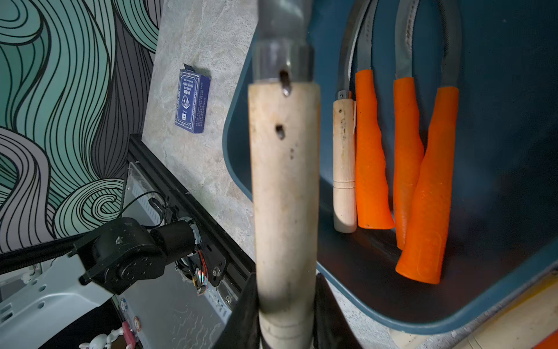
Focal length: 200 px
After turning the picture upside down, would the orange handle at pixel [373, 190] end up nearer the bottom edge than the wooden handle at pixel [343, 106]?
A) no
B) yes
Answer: A)
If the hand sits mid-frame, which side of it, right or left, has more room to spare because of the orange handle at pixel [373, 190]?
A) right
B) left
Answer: B)
